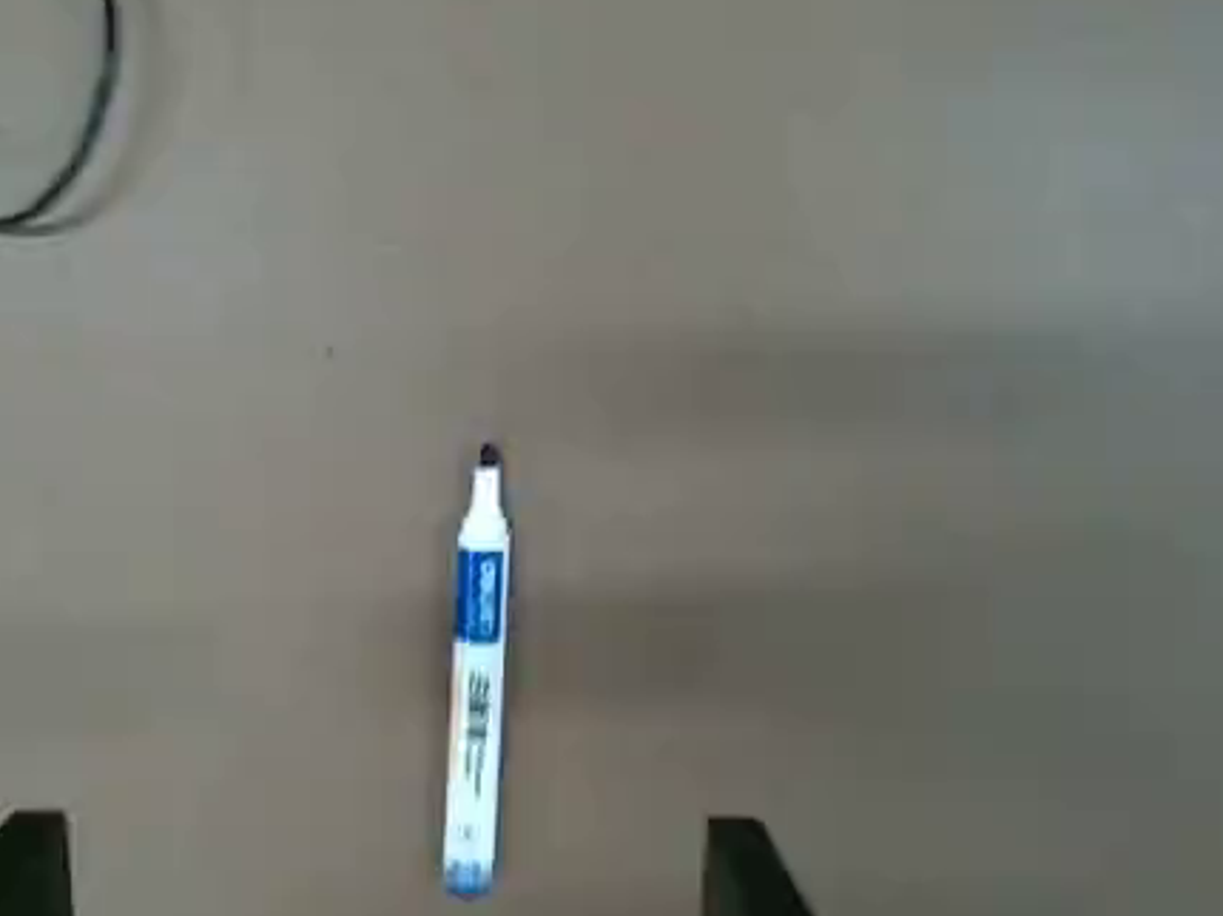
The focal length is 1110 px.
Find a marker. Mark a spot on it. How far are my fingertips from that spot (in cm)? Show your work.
Where the fingertips would meet: pixel (393, 834), depth ≈ 15.6 cm
Marker: pixel (476, 743), depth ≈ 32.8 cm
Forward = object depth - fingertip depth = 32.8 - 15.6 = 17.2 cm
Right of the fingertips ≈ 1.6 cm
Down from the fingertips ≈ 2.9 cm
Total distance = √(forward² + right² + down²) = √(17.2² + 1.6² + 2.9²) = 17.5 cm
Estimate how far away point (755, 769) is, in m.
0.34
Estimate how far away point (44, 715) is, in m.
0.34
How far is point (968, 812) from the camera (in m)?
0.34
